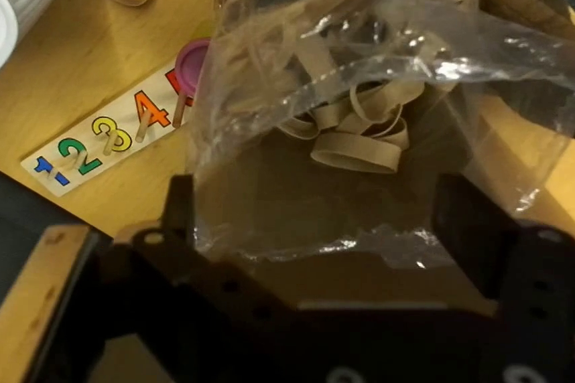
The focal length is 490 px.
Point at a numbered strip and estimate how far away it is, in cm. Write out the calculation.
Location: (69, 160)
Edge pixels: (96, 112), (126, 157)
Size in pixels = √((126 - 96)² + (157 - 112)²) = 54 px
True size ≈ 5.2 cm
Distance from the camera = focal length × true size / size in pixels = 490 × 5.2 / 54 = 47.2 cm
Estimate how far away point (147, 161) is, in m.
0.471
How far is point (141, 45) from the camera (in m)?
0.410
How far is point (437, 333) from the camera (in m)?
0.084
